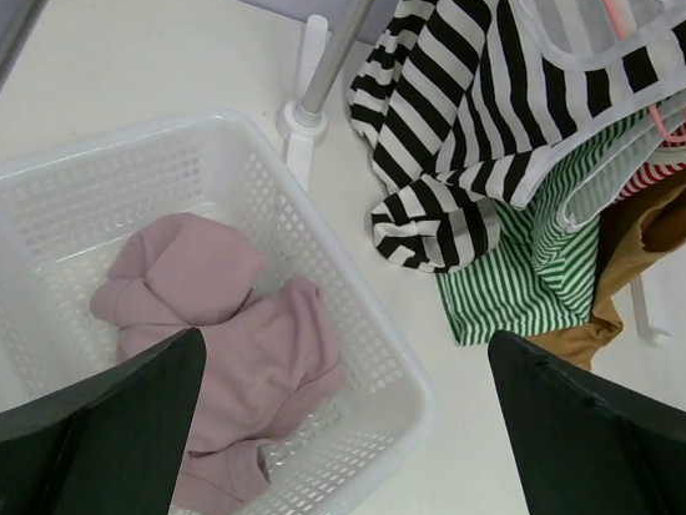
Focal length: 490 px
Question: Depth of the pink garment near (x=245, y=359) from the viewer?
Answer: ~16 inches

Question: Looking at this photo, what's the depth of the white basket near (x=418, y=408)?
Answer: ~15 inches

Question: Say the depth of the surface at (x=223, y=499).
Answer: ~15 inches

Question: How far from the camera would you say the surface at (x=97, y=147) is?
Answer: ~16 inches

Question: What's the depth of the surface at (x=563, y=509) in this frame?
Answer: ~4 inches

